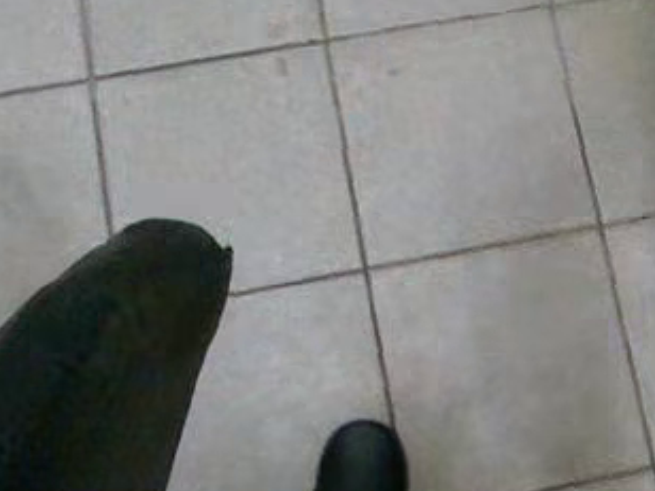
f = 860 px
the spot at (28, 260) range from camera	692 mm.
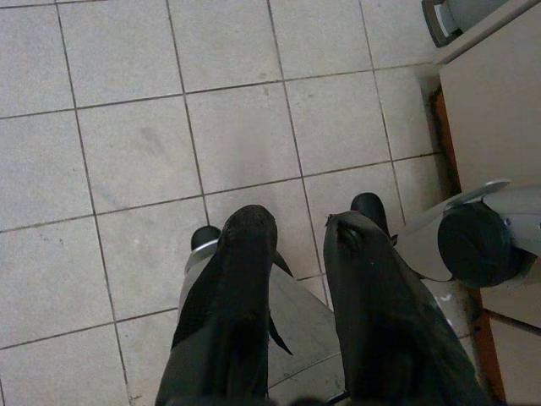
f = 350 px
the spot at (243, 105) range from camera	642 mm.
